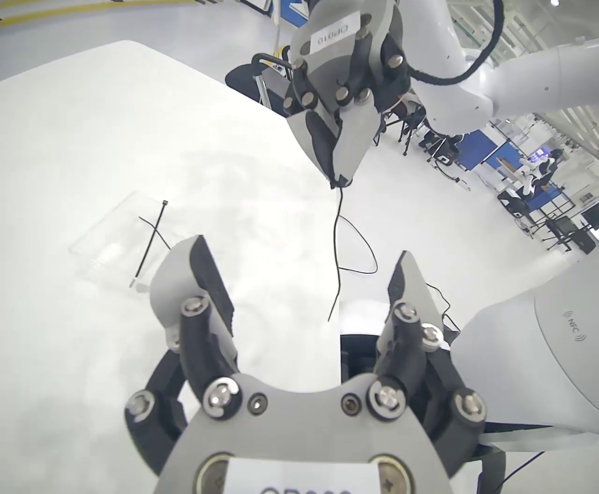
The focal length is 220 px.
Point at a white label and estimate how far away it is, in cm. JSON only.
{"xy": [335, 35], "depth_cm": 12.6}
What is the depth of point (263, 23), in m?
3.446
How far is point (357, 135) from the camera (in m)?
0.126
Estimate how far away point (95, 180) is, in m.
0.260
